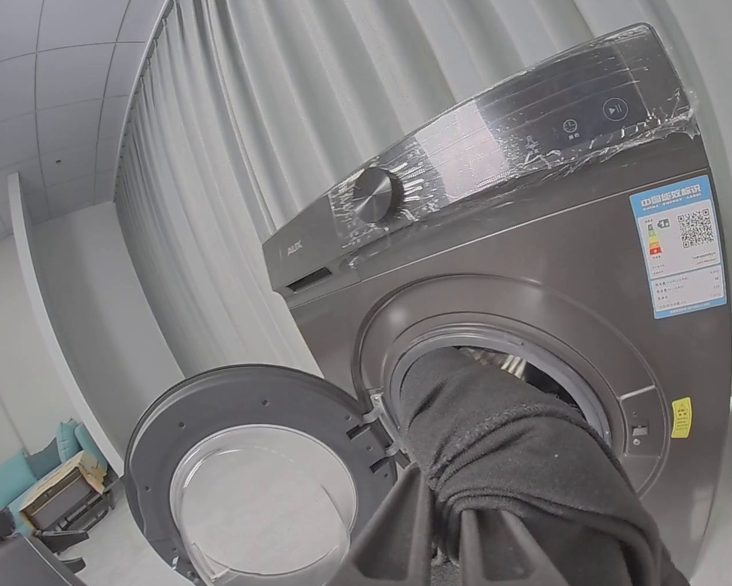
What's the camera's distance to the spot at pixel (290,402)? [inches] Digits only.
17.9
camera to the spot at pixel (521,156) distance pls
[inches] Digits only.
8.5
Judging from the image, how far is the spot at pixel (321,162) from the spot at pixel (686,328)? [inches] Digits only.
43.4
Is the gap between the camera and the spot at pixel (211,138) smaller than 100 in?
Yes.
Find the depth of the spot at pixel (642,243). [inches] Digits only.
7.0
Do you think the spot at pixel (686,328) or the spot at pixel (321,162) is closer to the camera?
spot at pixel (686,328)
